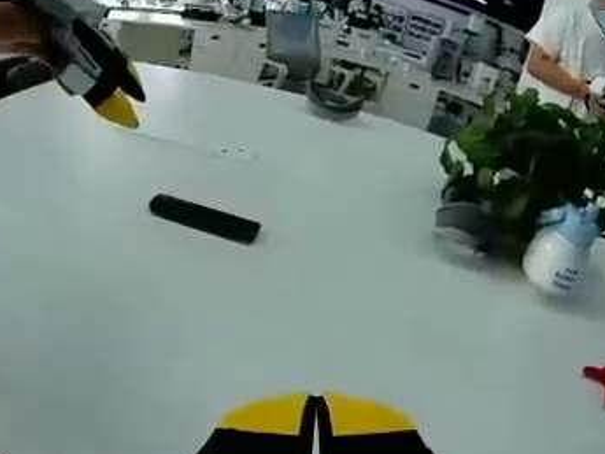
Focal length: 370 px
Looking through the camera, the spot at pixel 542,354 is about 37.9 centimeters away.
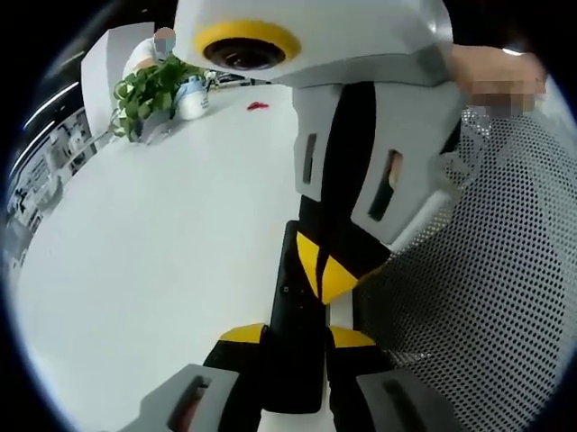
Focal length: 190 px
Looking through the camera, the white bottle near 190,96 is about 44.0 centimeters away.
